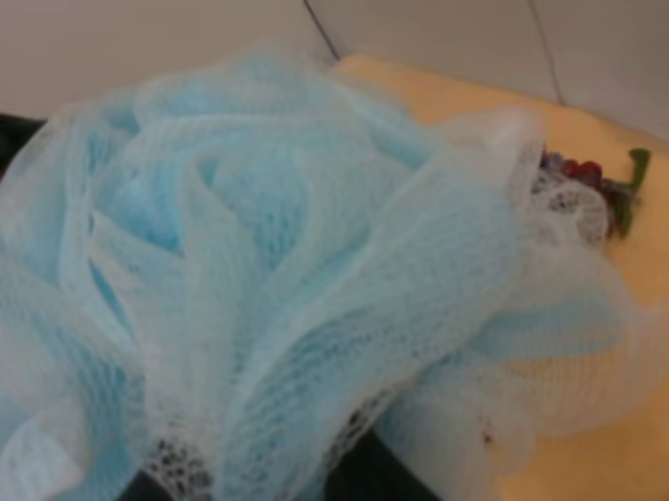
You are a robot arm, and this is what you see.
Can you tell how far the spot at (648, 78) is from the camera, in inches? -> 18.4
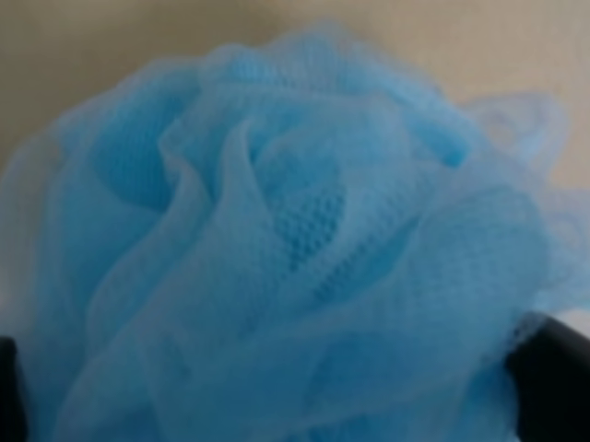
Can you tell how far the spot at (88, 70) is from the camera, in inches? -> 7.7
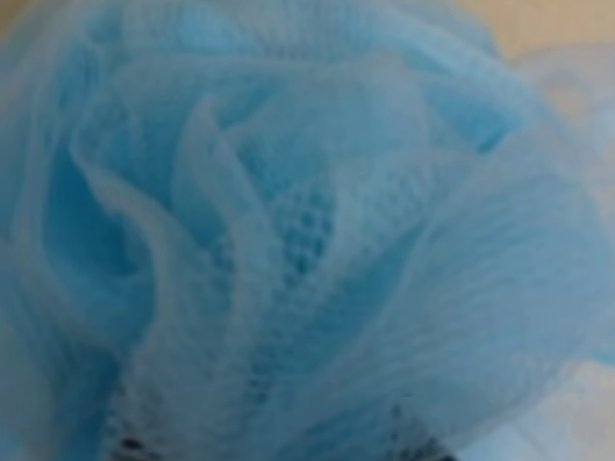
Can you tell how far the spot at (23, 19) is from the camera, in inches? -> 6.9
